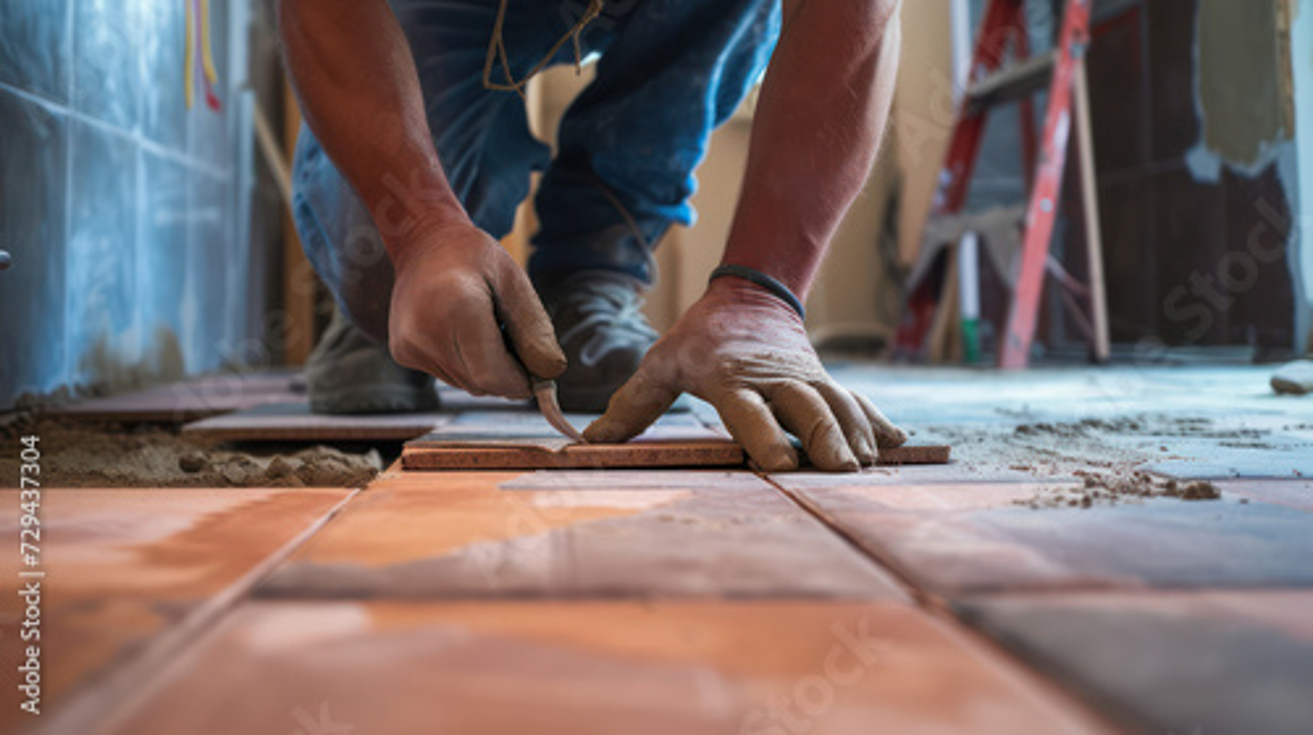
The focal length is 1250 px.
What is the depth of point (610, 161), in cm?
123.6
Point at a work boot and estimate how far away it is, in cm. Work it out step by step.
Location: (597, 334)
Opposite edges: (592, 410), (602, 271)
Apparent size = sqrt((602 - 592)^2 + (410 - 271)^2) = 139 px
Real size ≈ 12.8 cm
Distance from the camera = focal length * real size / apparent size = 1250 * 12.8 / 139 = 115.1 cm
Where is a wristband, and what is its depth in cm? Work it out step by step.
Location: (760, 282)
Opposite edges: (720, 266), (802, 303)
Apparent size = sqrt((802 - 720)^2 + (303 - 266)^2) = 90 px
Real size ≈ 6.1 cm
Distance from the camera = focal length * real size / apparent size = 1250 * 6.1 / 90 = 84.7 cm
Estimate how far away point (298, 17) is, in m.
0.836
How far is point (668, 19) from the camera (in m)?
1.159
